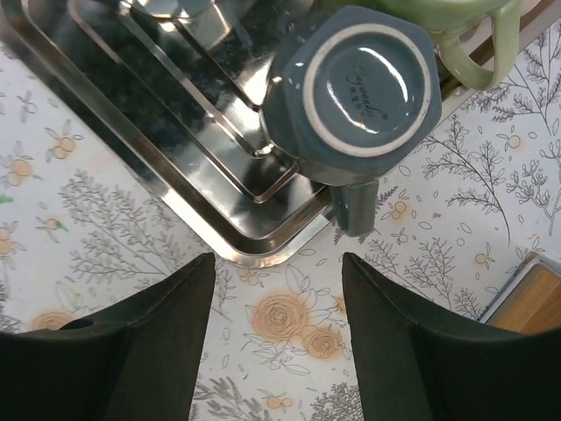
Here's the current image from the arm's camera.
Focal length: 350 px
(1) Rotate the picture 90 degrees clockwise. Does the handle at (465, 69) end up above or below the mug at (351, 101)?
Solution: below
(2) Were the wrist camera rolled upside down about its lens axis, would the handle show up to the left or right of the mug?
Solution: left
(3) By the rule that equal-sized things look smaller with distance, which of two equal-sized objects at these positions would seem largest, the handle or the mug?
Solution: the mug
